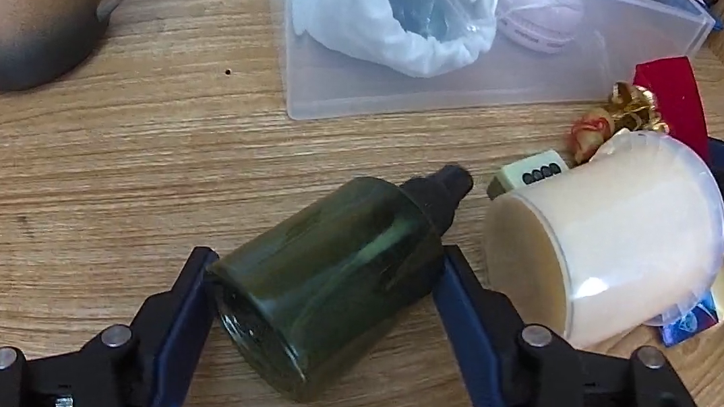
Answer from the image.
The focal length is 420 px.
Would a stick that only spans the distance from the camera to the white pouch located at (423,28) be long enough to touch the green bottle located at (315,290) from the camera?
A: no
B: yes
Answer:
B
With a dark bar growing down from the image's top, would the white pouch stay uncovered longer than the green bottle located at (315,290)?
A: yes
B: no
Answer:
B
In a depth map where nearer surfaces are rendered brighter, which of the green bottle located at (315,290) or the white pouch would appear darker?
A: the green bottle
B: the white pouch
Answer:
B
